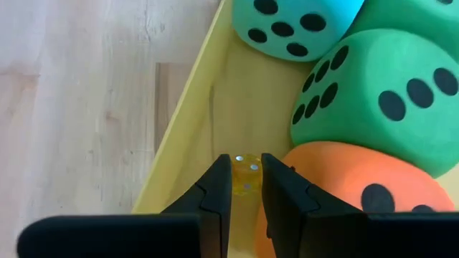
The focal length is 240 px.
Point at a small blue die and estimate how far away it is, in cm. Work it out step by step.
Position in the image: (294, 29)
Endpoints: (236, 30), (346, 30)
Size in the image = 346 - 236 = 110 px
Actual size: about 7.9 cm
Depth = focal length * actual size / size in the image = 240 * 7.9 / 110 = 17.2 cm
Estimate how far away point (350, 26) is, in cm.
15.8
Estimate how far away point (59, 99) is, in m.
0.178
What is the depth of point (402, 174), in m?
0.115
